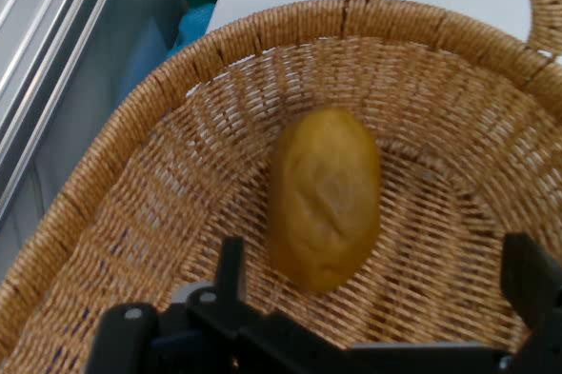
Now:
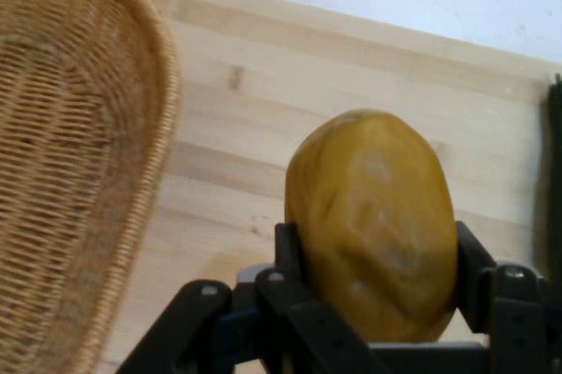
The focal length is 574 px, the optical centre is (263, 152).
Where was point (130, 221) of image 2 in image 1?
out of view
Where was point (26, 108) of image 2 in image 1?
[411, 243]
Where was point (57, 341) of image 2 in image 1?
out of view
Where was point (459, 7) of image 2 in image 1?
out of view
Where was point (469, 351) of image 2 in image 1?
on the gripper
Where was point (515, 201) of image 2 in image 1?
out of view
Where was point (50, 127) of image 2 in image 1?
[443, 272]
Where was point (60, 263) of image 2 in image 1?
out of view
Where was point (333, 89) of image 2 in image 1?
out of view
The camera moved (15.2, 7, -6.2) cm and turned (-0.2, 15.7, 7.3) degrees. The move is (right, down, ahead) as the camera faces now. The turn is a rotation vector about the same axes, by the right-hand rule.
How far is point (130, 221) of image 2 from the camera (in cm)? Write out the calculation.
In image 1: out of view, so can't triangulate
Depth ≈ 28.3 cm
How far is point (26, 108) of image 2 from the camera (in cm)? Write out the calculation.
In image 1: (411, 243)
Lens distortion: small
Corrected for the turn = (411, 243) rotated by (0.2, -15.7, -7.3) degrees = (261, 229)
Disparity in x = 261 - 26 = 235 px
Pixels from centre = 261 - 263 = -2 px
Depth = (focal length * move right - pixels from centre * move ahead) / disparity = (574 * 15.2 - (-2) * (-6.2)) / 235 = (8724.8 - 12.4) / 235 = 8712.4 / 235 = 37.1 cm
